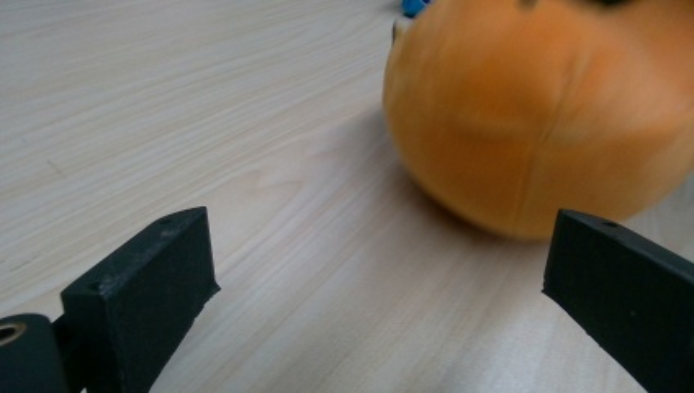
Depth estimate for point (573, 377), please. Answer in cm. approx. 12.9 cm
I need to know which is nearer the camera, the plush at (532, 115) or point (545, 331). the plush at (532, 115)
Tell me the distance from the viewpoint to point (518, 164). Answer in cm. approx. 11.2 cm
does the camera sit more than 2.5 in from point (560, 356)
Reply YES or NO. YES
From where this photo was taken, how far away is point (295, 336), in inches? approx. 5.1 in
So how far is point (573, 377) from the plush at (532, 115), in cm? approx. 9.8 cm
